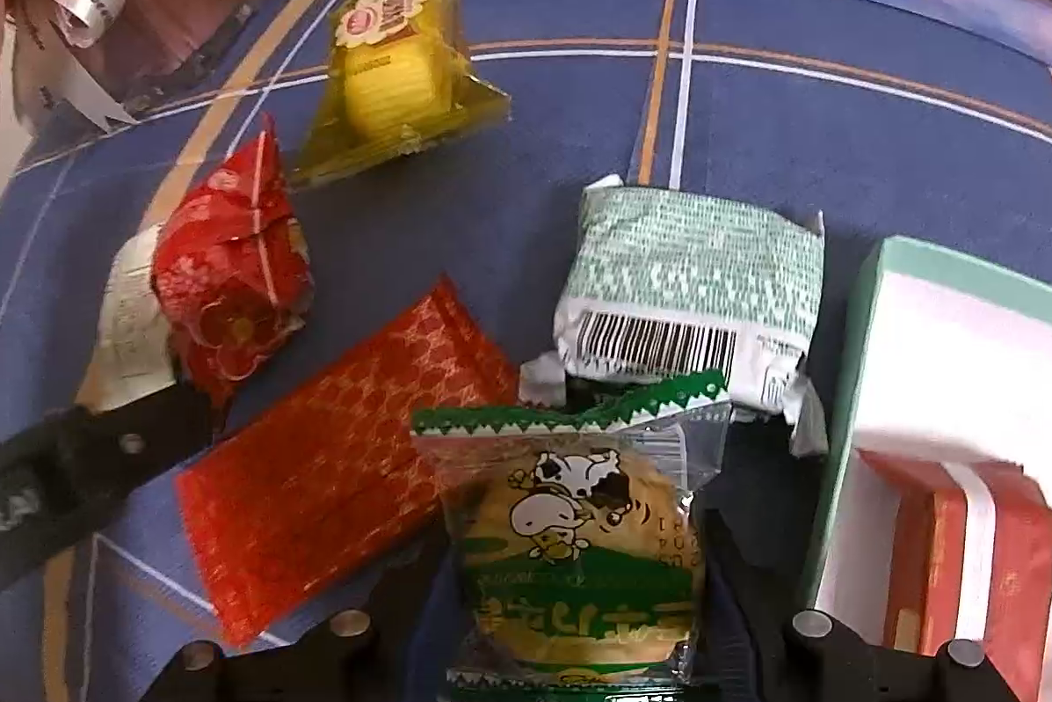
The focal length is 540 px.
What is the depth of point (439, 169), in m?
0.173
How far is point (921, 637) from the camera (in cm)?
8.7
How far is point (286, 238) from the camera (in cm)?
12.7
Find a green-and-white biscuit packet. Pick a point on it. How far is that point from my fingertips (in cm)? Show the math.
Where the fingertips would meet: pixel (577, 525), depth ≈ 12.9 cm
Green-and-white biscuit packet: pixel (678, 284), depth ≈ 11.8 cm
Forward = object depth - fingertip depth = 11.8 - 12.9 = -1.1 cm
Right of the fingertips ≈ 2.2 cm
Down from the fingertips ≈ -5.7 cm
Total distance = √(forward² + right² + down²) = √((-1.1)² + 2.2² + (-5.7)²) = 6.2 cm
